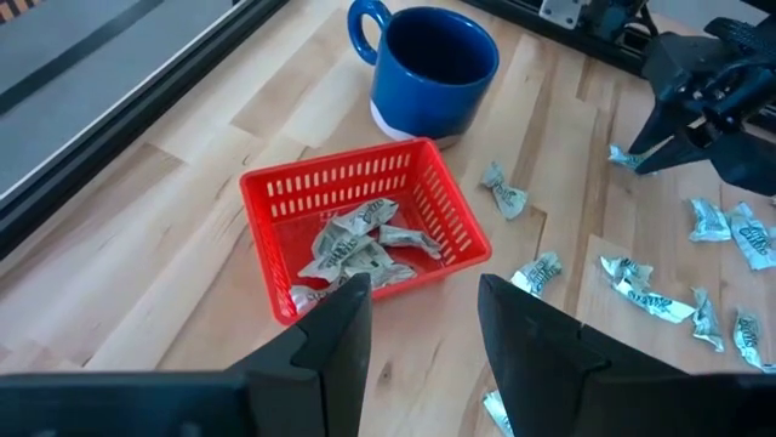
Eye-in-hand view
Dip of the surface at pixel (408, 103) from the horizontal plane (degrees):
90
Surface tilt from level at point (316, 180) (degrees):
81
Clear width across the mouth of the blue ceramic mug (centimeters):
9.4
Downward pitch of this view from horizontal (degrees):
59
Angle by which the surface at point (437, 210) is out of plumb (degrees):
11
